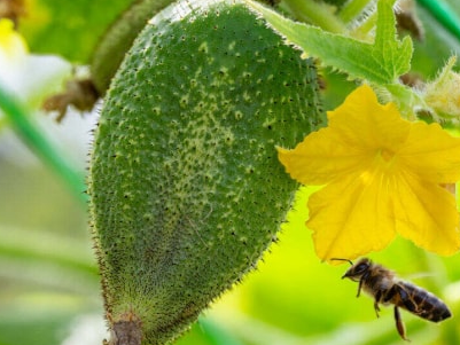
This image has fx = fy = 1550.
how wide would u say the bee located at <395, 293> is It measures about 0.006 metres.
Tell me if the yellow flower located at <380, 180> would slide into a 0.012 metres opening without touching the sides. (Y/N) N.
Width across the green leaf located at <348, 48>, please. I'd put it at 0.010 metres.
